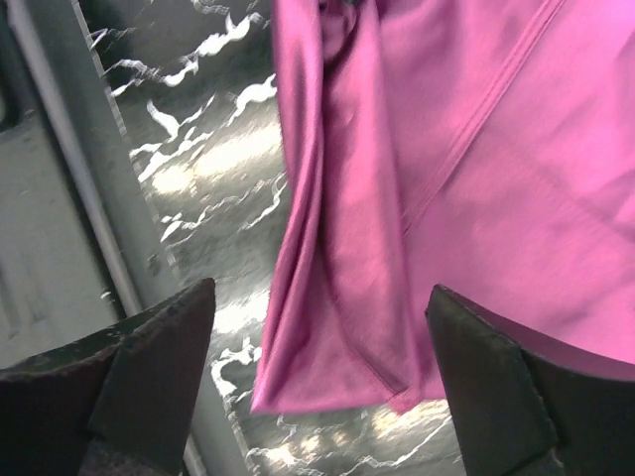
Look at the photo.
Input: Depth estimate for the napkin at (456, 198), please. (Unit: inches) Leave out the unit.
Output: 7.5
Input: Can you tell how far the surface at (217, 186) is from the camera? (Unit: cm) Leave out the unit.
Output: 20.5
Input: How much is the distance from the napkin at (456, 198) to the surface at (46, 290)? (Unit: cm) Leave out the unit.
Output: 23.2
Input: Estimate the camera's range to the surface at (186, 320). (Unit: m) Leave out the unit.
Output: 0.120
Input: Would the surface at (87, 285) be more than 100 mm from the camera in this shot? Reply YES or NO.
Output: YES
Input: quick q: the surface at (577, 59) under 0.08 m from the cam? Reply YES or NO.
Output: NO
